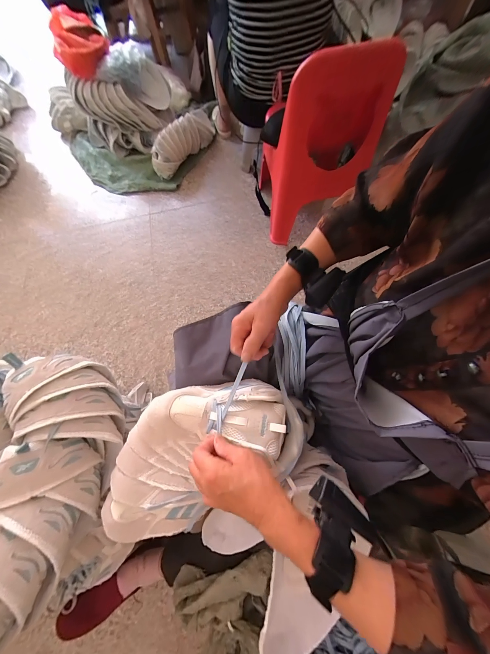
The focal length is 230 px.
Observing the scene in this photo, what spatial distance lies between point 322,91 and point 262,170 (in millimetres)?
442

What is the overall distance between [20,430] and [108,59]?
5.184 ft

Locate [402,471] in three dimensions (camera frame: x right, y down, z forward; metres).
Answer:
(0.211, 0.193, 0.312)

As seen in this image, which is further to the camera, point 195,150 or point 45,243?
point 195,150

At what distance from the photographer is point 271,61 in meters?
0.850

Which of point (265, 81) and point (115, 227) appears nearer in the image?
point (265, 81)

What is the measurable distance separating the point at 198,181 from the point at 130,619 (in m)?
1.686

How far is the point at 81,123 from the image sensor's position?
1427 millimetres

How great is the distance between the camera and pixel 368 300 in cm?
30.4

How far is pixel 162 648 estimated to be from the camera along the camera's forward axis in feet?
2.026

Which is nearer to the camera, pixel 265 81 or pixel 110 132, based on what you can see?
pixel 265 81

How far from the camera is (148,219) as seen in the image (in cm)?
116.3

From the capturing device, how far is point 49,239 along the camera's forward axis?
45.63 inches

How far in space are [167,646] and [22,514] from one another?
64.6 cm

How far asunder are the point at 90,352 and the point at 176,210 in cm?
77.3

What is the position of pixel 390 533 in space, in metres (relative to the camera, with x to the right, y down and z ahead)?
(0.280, 0.396, 0.449)

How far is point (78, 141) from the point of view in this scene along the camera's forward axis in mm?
1372

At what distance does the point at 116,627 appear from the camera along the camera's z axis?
62.5 centimetres

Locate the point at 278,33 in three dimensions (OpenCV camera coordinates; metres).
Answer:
(0.120, -1.063, 0.846)

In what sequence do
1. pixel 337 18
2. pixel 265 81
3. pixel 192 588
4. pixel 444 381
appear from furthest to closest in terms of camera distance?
1. pixel 337 18
2. pixel 265 81
3. pixel 192 588
4. pixel 444 381

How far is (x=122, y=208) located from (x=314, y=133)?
964mm

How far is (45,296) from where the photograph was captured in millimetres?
1033

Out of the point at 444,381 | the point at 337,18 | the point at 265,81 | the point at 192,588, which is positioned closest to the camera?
the point at 444,381
